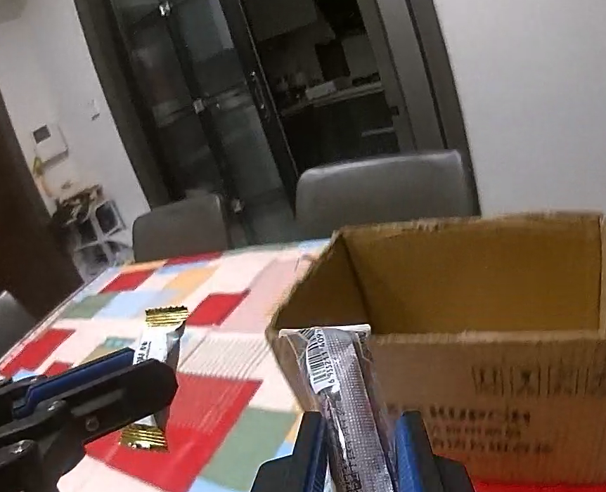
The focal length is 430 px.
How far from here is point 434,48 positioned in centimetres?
121.6

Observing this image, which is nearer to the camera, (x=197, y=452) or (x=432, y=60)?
(x=197, y=452)

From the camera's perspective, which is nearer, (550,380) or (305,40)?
(550,380)

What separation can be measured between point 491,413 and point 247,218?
1.890 m

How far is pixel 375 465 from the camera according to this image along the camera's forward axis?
0.334 feet

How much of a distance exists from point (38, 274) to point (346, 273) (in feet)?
7.564

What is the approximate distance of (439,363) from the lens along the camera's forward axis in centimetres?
22.4

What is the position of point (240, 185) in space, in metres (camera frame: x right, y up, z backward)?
(-0.289, 0.279, -1.982)

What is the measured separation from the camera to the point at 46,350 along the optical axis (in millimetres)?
841

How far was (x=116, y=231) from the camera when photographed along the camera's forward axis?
2233 mm

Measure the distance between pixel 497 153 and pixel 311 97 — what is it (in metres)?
2.435

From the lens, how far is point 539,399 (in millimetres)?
204

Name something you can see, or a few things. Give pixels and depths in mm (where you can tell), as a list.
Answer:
- open cardboard box [495,329]
- long dark snack bar [354,442]: 106 mm

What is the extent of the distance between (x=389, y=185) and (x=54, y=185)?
7.014 ft

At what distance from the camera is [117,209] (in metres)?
2.275

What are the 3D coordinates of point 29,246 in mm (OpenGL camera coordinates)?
(-1532, 53, -2082)

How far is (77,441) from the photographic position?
0.111 meters

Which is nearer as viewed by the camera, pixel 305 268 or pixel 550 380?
pixel 550 380
